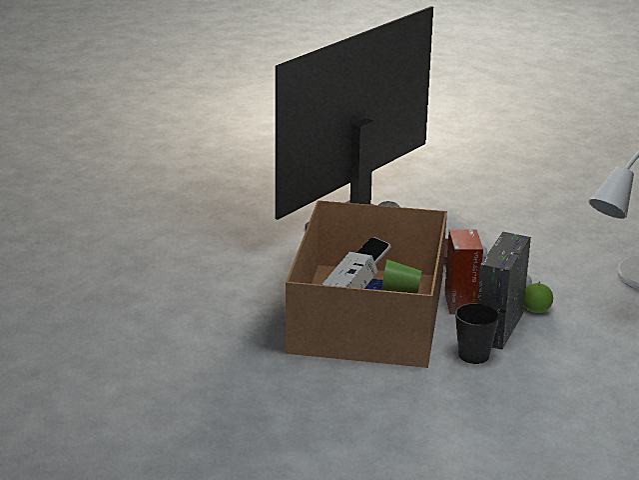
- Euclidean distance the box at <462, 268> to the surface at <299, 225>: 0.58 m.
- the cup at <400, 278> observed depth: 2.68 m.
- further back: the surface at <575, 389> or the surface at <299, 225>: The surface at <299, 225>.
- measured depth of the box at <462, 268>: 2.74 m.
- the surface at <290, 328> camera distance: 2.61 m.
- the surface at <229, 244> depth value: 3.08 m.
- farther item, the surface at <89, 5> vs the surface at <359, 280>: The surface at <89, 5>.
